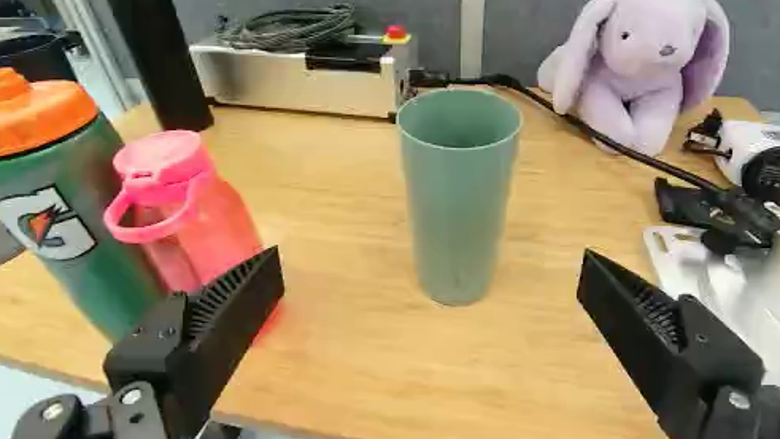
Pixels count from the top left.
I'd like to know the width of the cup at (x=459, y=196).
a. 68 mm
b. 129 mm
a. 68 mm
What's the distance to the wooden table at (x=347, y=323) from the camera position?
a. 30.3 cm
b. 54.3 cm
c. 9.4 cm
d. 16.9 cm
a. 30.3 cm
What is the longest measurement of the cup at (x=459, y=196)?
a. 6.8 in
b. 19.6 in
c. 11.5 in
a. 6.8 in
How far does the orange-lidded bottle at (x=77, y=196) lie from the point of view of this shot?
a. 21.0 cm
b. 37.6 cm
a. 21.0 cm
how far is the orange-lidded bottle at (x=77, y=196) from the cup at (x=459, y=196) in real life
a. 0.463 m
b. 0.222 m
b. 0.222 m
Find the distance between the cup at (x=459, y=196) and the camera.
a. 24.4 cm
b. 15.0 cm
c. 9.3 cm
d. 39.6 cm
a. 24.4 cm
